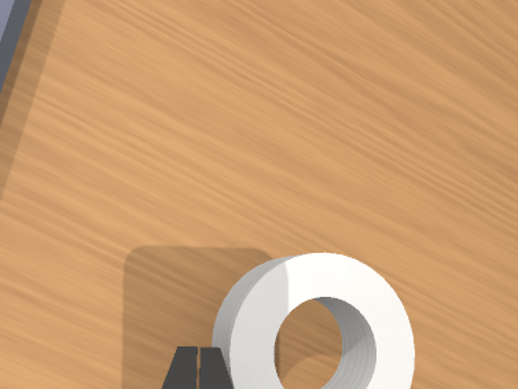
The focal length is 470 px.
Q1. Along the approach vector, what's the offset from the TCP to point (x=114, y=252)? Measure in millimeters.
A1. 9 mm.

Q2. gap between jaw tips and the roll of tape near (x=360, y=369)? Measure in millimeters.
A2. 50 mm.

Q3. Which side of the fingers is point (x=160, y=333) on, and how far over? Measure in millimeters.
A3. Left: 12 mm.

